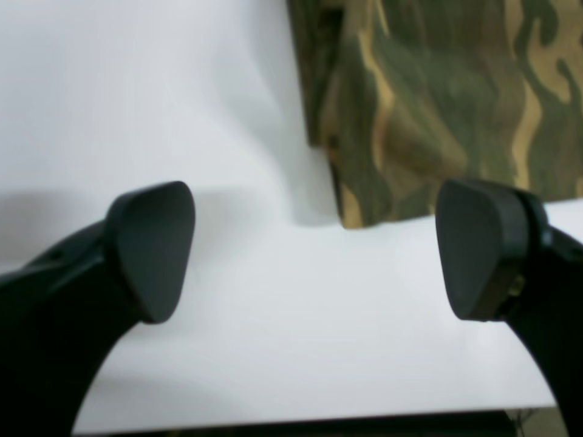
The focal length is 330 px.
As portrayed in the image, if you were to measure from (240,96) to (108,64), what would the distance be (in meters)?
0.079

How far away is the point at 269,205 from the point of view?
193 millimetres

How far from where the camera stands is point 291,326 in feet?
0.670

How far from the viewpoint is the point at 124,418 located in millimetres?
241

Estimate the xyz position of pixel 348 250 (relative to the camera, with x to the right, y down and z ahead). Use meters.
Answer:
(0.034, 0.018, 0.189)

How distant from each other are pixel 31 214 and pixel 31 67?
0.294 ft

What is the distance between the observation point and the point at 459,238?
78 millimetres

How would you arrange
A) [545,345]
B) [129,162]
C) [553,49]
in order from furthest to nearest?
[129,162] → [553,49] → [545,345]

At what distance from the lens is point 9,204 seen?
23.0cm

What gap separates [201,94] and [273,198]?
0.229 ft

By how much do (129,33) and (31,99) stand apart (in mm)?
76

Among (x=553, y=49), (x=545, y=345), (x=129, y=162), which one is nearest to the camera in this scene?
(x=545, y=345)

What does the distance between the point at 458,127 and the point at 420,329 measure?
11.6 centimetres

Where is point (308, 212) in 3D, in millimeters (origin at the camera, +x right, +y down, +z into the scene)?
(10, -4, 189)

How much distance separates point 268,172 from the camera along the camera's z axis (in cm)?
19.0

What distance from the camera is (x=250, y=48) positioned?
18.0 cm

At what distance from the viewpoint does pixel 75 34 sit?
199 mm

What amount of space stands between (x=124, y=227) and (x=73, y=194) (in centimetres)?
17.8

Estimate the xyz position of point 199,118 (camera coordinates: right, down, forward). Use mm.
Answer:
(-51, -56, 193)

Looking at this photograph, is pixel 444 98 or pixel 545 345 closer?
pixel 545 345

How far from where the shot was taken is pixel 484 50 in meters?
0.154

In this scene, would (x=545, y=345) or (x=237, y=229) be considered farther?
(x=237, y=229)

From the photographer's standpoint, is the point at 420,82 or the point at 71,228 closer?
the point at 420,82
